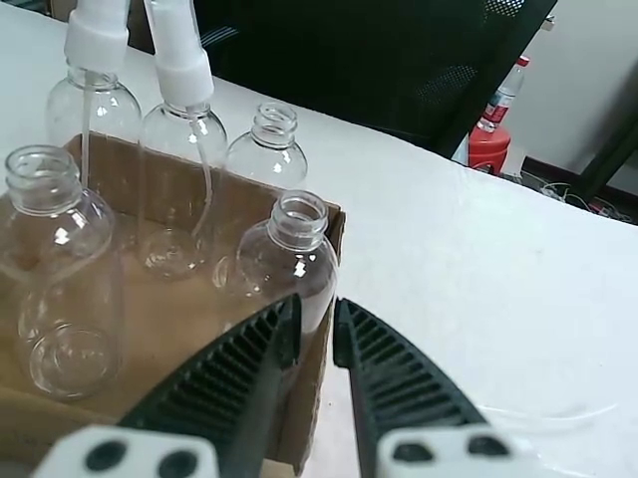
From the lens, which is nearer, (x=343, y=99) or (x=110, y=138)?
(x=110, y=138)

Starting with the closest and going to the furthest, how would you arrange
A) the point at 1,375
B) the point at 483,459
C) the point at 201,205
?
the point at 483,459 < the point at 1,375 < the point at 201,205

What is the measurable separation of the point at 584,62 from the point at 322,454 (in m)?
2.21

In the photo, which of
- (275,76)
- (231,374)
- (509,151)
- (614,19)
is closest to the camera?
(231,374)

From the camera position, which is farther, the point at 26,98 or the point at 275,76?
the point at 275,76

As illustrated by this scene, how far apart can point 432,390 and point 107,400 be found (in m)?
0.16

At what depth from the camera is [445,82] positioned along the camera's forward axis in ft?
1.83

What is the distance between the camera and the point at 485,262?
34.6 centimetres

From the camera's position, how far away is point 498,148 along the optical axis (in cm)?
141.9

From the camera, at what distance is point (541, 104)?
81.44 inches

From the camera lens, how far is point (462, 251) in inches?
13.68

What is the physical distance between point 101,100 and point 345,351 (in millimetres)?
156

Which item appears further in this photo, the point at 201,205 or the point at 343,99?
the point at 343,99

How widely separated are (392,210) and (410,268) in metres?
0.06

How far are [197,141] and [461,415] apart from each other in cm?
16.1

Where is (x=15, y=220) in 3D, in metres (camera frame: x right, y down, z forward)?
(-0.091, -0.006, 0.131)

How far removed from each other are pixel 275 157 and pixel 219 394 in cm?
12.6

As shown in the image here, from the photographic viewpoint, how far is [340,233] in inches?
9.30

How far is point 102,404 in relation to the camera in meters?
0.19

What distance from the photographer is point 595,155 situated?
218.5 cm

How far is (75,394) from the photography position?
18.8 centimetres

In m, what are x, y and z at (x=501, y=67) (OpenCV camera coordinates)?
(0.200, -0.199, 0.519)

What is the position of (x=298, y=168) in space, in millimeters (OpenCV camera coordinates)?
(-14, -32, 205)
